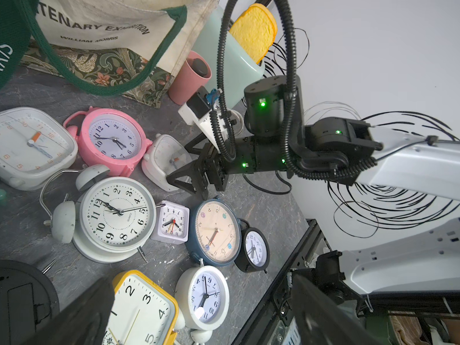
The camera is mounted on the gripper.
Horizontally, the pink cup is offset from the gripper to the left.
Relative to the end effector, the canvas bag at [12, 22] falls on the left.
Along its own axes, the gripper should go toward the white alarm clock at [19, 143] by 23.3 cm to the left and 1.1 cm up.
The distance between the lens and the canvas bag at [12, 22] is 22.8 cm.
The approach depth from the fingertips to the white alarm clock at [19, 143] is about 17.4 cm.
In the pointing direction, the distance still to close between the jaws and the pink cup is 42.9 cm.
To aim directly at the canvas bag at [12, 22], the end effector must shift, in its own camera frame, up.
